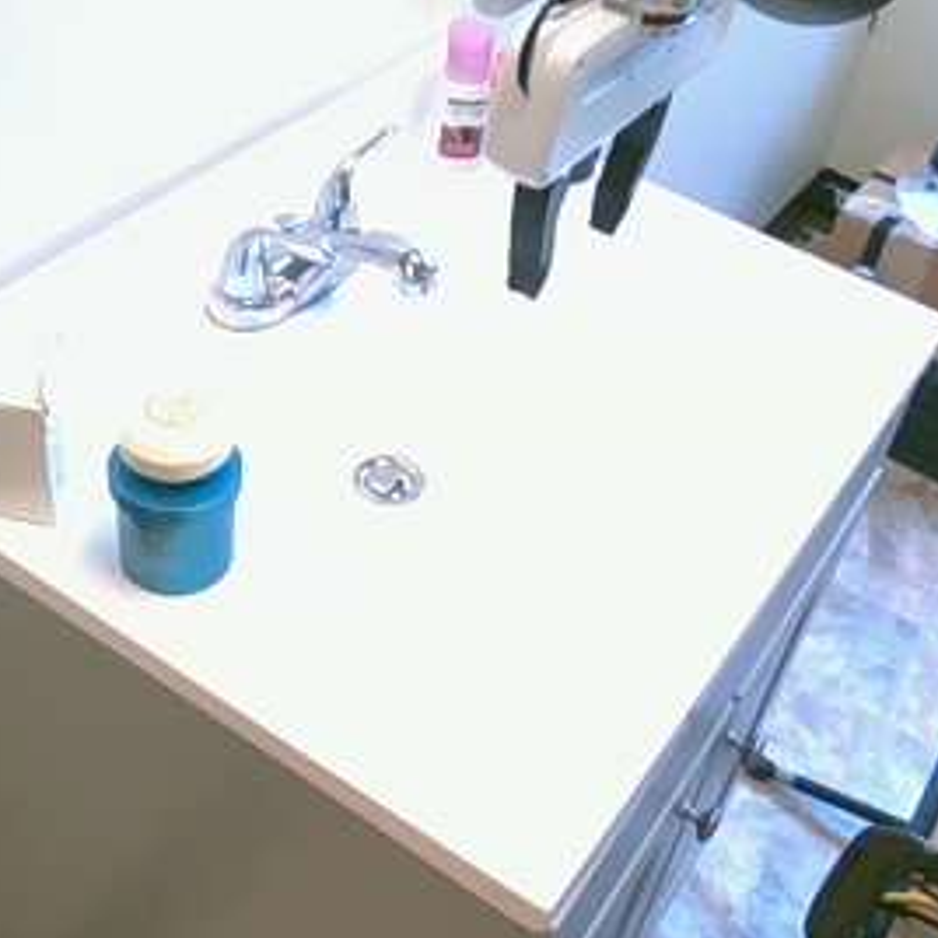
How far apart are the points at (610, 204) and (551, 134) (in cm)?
17.5
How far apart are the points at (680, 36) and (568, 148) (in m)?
0.105
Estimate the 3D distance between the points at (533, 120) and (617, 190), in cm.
17.5
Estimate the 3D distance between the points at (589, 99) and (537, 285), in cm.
12.7
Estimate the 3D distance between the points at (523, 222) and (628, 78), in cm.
9.3
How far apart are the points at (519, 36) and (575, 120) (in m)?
0.052
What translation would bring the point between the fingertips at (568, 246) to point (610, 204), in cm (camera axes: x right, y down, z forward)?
2.6, -2.7, 1.6
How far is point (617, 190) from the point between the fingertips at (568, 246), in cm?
4.5
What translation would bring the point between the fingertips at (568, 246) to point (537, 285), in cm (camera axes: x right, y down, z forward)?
-2.0, 2.6, -3.7
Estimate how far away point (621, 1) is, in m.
0.654
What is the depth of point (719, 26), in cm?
76.5
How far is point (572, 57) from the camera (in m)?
0.626
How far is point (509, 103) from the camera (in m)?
0.647
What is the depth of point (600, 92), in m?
0.673
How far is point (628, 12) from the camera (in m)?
0.652
